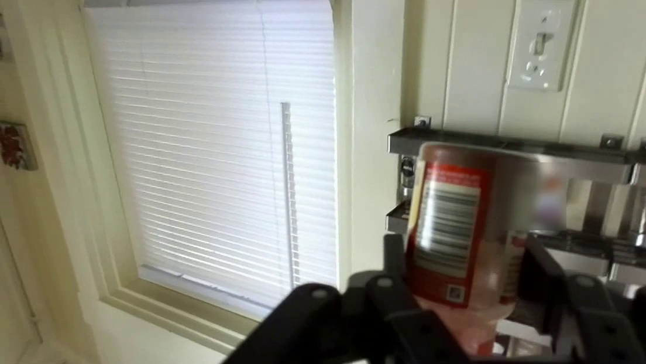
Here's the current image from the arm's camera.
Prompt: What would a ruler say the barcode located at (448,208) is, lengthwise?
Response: 2.9 centimeters.

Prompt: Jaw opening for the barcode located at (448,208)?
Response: 1.8 centimeters.

